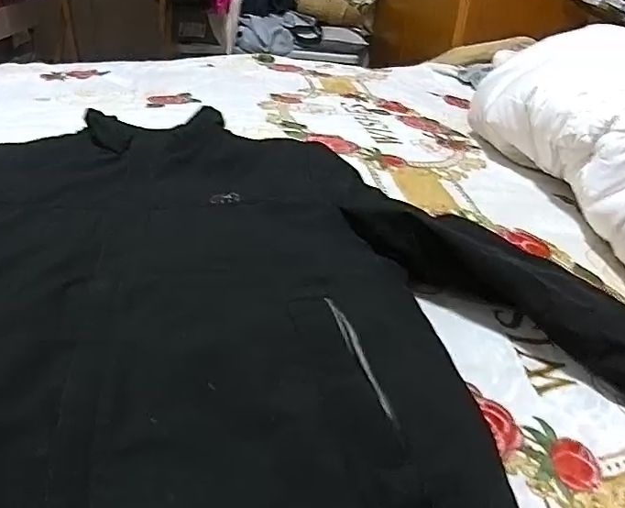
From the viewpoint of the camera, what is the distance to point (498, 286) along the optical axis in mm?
524

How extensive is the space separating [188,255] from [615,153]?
575mm

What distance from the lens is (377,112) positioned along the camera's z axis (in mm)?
1115

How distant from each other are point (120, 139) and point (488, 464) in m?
0.57

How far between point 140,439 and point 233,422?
0.179ft

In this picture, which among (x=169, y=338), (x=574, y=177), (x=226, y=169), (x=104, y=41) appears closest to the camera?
(x=169, y=338)

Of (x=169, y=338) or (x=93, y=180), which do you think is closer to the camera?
(x=169, y=338)

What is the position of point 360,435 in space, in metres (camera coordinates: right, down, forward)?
(0.029, 0.103, 0.315)

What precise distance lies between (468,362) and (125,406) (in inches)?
11.37

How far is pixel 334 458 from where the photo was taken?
0.977 feet

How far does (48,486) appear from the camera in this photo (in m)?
0.26

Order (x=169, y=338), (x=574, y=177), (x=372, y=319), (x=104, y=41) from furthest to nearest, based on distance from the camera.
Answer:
(x=104, y=41) > (x=574, y=177) > (x=372, y=319) > (x=169, y=338)

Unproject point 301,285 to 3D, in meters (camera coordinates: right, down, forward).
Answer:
(-0.009, 0.025, 0.452)

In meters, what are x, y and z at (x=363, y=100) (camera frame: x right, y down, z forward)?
(0.114, -0.333, 1.188)

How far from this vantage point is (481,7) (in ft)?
4.81

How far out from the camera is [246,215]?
55.2 centimetres

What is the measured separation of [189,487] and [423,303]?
1.054ft

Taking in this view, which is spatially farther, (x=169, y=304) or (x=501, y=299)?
(x=501, y=299)

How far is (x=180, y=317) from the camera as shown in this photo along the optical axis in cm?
39.3

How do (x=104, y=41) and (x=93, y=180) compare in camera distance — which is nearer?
(x=93, y=180)

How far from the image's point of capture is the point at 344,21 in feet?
6.25

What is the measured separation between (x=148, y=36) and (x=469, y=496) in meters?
1.89

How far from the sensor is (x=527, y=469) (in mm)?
364
